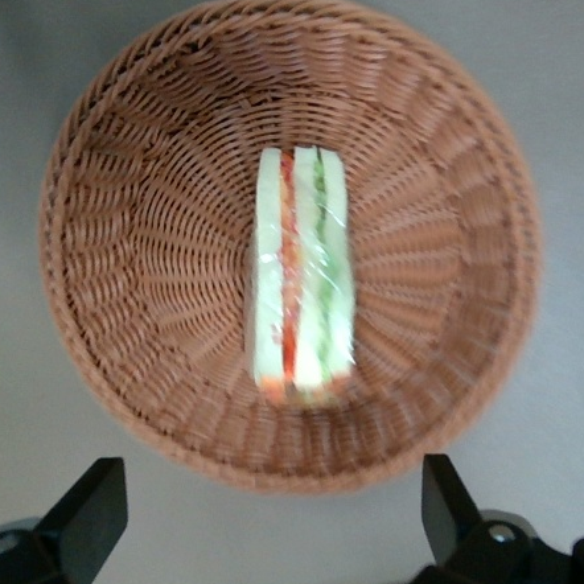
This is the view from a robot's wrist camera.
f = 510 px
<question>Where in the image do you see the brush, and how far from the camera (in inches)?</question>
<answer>brush not visible</answer>
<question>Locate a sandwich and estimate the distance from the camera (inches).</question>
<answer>(300, 280), 9.9 inches</answer>
